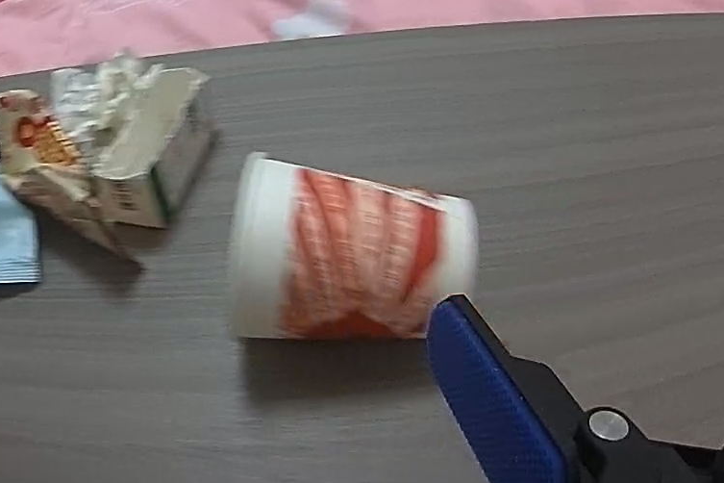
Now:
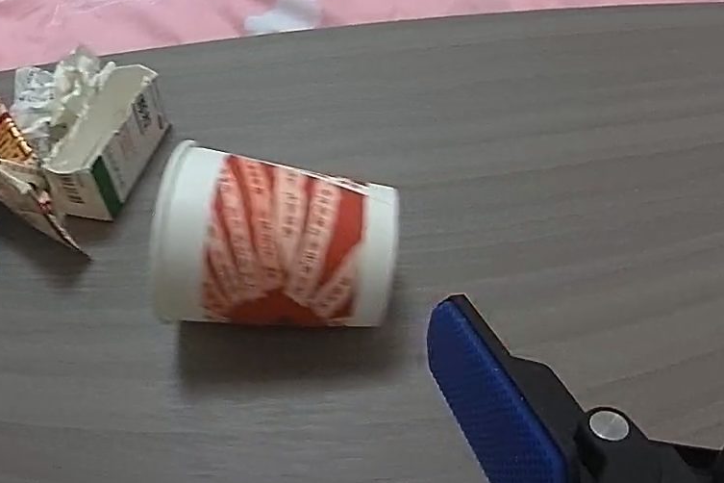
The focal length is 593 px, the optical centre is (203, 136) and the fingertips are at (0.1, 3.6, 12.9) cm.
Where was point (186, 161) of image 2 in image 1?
[260, 174]
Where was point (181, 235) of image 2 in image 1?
[260, 252]
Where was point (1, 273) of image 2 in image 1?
[48, 283]
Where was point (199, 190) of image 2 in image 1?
[277, 206]
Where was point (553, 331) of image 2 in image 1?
[582, 337]
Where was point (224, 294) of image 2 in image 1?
[303, 315]
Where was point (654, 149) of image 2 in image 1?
[685, 158]
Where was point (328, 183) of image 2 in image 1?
[404, 198]
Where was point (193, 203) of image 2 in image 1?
[272, 219]
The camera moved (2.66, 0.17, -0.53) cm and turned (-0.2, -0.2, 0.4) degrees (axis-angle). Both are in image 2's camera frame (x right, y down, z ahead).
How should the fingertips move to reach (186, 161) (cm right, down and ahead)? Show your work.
Match in image 1: (260, 174)
Lens distortion: small
Corrected for the turn = (260, 174) rotated by (0.2, 0.2, -0.4) degrees = (262, 172)
Disparity in x = 262 - 186 = 76 px
Pixels from centre = 262 - 203 = 59 px
Depth = (focal length * move right - pixels from centre * move ahead) / disparity = (593 * 2.66 - 59 * (-0.53)) / 76 = (1577.38 - (-31.27)) / 76 = 1608.65 / 76 = 21.2 cm
Right of the camera = (x - centre x) * depth / focal length = (186 - 203) * 21.2 / 593 = -0.6 cm
Down from the camera = (y - centre y) * depth / focal length = (161 - 136) * 21.2 / 593 = 0.9 cm
From the fingertips = (right, down, depth) - fingertips = (-0.6, 0.9, 21.2) - (0.1, 3.6, 12.9) = (-0.7, -2.7, 8.3) cm
Between the fingers? no
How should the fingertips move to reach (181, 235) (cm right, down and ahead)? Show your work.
Match in image 1: (260, 252)
Lens distortion: small
Corrected for the turn = (260, 252) rotated by (0.2, 0.2, -0.4) degrees = (263, 249)
Disparity in x = 263 - 181 = 82 px
Pixels from centre = 263 - 203 = 60 px
Depth = (focal length * move right - pixels from centre * move ahead) / disparity = (593 * 2.66 - 60 * (-0.53)) / 82 = (1577.38 - (-31.8)) / 82 = 1609.18 / 82 = 19.6 cm
Right of the camera = (x - centre x) * depth / focal length = (181 - 203) * 19.6 / 593 = -0.7 cm
Down from the camera = (y - centre y) * depth / focal length = (235 - 136) * 19.6 / 593 = 3.3 cm
From the fingertips = (right, down, depth) - fingertips = (-0.7, 3.3, 19.6) - (0.1, 3.6, 12.9) = (-0.8, -0.3, 6.7) cm
Between the fingers? no
